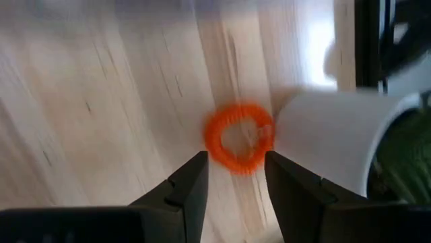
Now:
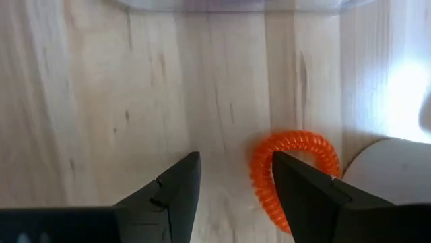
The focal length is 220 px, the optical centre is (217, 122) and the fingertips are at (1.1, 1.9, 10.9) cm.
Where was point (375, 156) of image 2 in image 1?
[301, 110]
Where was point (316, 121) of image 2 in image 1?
[248, 87]
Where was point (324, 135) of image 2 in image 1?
[256, 97]
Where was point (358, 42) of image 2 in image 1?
[272, 16]
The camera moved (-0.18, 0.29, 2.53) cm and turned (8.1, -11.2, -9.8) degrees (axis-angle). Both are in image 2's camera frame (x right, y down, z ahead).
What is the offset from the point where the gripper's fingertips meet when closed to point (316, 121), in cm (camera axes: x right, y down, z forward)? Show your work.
Same point in image 1: (248, 87)
Lens distortion: small
Without the rotation = (248, 87) rotated by (-8.1, 11.2, 9.8) degrees = (296, 127)
Disparity in x = 296 − 316 = -20 px
Pixels from centre = 296 − 217 = 79 px
Depth = (focal length × move right − pixels from centre × move ahead) / disparity = (220 × (-0.18) − 79 × 2.53) / (-20) = (-39.6 − 199.87) / (-20) = -239.47 / (-20) = 12.0 cm
Right of the camera = (x − centre x) × depth / focal length = (316 − 217) × 12.0 / 220 = 5.4 cm
Down from the camera = (y − centre y) × depth / focal length = (121 − 122) × 12.0 / 220 = -0.1 cm
Offset = (right, down, depth) − fingertips = (5.4, -0.1, 12.0) − (1.1, 1.9, 10.9) = (4.3, -2.0, 1.1) cm
Between the fingers? no
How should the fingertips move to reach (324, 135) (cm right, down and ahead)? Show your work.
Same point in image 1: (256, 97)
Lens distortion: small
Without the rotation = (256, 97) rotated by (-8.1, 11.2, 9.8) degrees = (303, 139)
Disparity in x = 303 − 324 = -21 px
Pixels from centre = 303 − 217 = 86 px
Depth = (focal length × move right − pixels from centre × move ahead) / disparity = (220 × (-0.18) − 86 × 2.53) / (-21) = (-39.6 − 217.58) / (-21) = -257.18 / (-21) = 12.2 cm
Right of the camera = (x − centre x) × depth / focal length = (324 − 217) × 12.2 / 220 = 5.9 cm
Down from the camera = (y − centre y) × depth / focal length = (135 − 122) × 12.2 / 220 = 0.7 cm
Offset = (right, down, depth) − fingertips = (5.9, 0.7, 12.2) − (1.1, 1.9, 10.9) = (4.8, -1.2, 1.3) cm
Between the fingers? no
